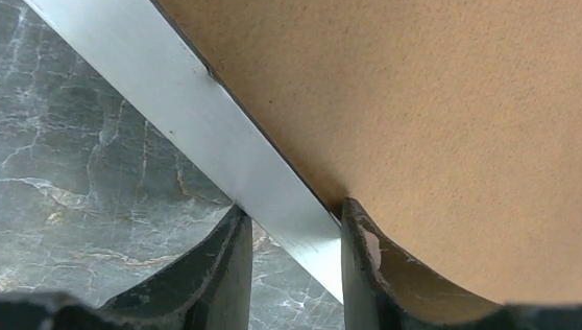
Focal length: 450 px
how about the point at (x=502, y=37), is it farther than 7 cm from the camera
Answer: Yes.
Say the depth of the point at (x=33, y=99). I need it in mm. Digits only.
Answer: 114
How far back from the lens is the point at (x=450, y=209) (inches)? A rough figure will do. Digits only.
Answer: 7
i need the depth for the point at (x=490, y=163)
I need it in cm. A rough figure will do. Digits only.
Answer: 18
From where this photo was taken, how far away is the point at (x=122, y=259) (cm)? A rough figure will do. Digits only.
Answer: 15
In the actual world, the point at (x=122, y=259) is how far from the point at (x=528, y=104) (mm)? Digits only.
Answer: 160
